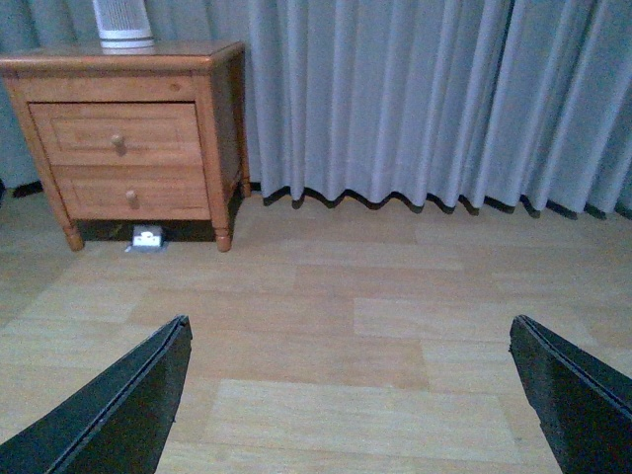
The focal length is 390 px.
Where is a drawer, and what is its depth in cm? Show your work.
Location: (80, 133)
Opposite edges: (39, 134), (197, 134)
Apparent size = 197 - 39 = 158 px
Physical size: about 38.0 cm
Distance from the camera = focal length * physical size / apparent size = 390 * 38.0 / 158 = 93.8 cm
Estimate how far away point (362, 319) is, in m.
0.883
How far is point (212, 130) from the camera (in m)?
0.923
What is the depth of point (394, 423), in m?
0.668
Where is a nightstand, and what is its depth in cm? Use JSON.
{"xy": [134, 132], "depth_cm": 92.9}
